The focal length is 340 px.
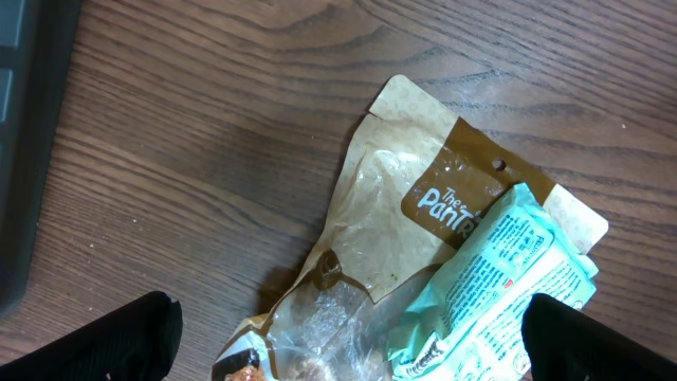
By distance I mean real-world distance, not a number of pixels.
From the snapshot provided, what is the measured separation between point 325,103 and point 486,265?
0.122 m

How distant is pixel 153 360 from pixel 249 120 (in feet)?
0.470

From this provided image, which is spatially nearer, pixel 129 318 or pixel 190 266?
pixel 129 318

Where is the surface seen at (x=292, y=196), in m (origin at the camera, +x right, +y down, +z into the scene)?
(-0.029, 0.004, 0.210)

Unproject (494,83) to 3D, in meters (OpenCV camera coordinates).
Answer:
(0.085, -0.059, 0.187)

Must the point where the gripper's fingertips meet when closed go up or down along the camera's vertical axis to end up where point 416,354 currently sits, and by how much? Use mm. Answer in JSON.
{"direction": "down", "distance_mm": 48}

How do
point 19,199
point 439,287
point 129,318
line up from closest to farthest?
1. point 129,318
2. point 439,287
3. point 19,199

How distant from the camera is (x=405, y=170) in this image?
18.2 cm

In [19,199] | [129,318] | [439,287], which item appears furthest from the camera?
[19,199]

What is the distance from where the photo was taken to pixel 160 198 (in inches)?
8.55

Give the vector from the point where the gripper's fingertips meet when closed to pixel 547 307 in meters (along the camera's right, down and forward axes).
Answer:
(0.052, -0.005, -0.012)

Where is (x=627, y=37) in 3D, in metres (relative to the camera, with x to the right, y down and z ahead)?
(0.150, -0.080, 0.177)

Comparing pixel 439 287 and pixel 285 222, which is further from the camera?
pixel 285 222

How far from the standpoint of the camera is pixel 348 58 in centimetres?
19.0

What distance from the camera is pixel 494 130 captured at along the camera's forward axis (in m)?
0.192

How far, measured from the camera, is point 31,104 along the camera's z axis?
0.571 ft

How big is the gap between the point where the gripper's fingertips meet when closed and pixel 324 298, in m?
0.093

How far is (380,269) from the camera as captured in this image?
0.607ft

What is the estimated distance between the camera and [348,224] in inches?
7.14

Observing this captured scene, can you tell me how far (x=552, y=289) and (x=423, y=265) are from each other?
0.066 meters

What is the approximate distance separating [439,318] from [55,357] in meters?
0.156

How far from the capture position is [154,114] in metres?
0.205

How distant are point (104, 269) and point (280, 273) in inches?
4.85

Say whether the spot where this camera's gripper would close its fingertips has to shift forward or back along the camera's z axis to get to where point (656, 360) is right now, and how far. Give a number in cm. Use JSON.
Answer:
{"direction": "back", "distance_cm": 3.5}

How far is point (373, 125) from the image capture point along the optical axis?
0.188 metres

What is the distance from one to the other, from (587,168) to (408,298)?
4.94 inches

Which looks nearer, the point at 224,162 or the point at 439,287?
the point at 439,287
